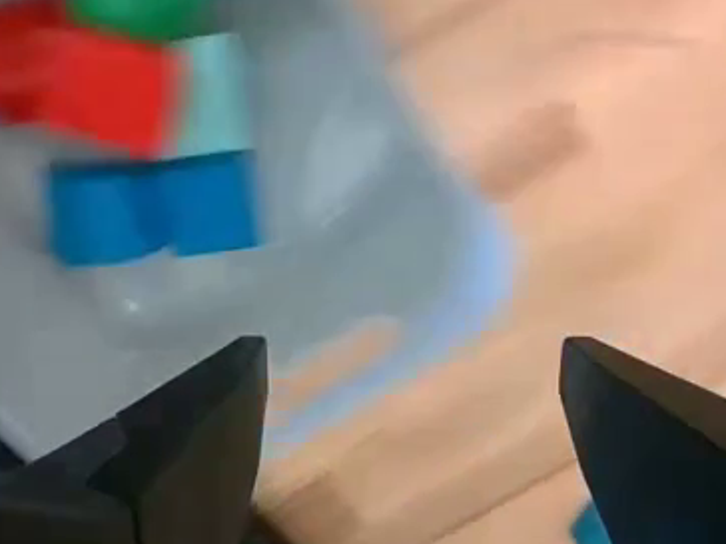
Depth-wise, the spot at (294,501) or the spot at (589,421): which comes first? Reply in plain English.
For the spot at (294,501) versus the spot at (589,421), closer to the camera is the spot at (589,421).
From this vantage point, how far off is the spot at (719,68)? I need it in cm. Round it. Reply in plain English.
From the lens, the spot at (719,68) is about 24 cm away.
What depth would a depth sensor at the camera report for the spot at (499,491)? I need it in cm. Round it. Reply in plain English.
The range from the camera to the spot at (499,491) is 32 cm.
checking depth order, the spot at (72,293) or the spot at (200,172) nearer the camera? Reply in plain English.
Of the spot at (72,293) and the spot at (200,172), the lower depth value goes to the spot at (200,172).
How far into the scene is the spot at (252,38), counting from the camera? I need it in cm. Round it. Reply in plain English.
The spot at (252,38) has a depth from the camera of 21 cm.
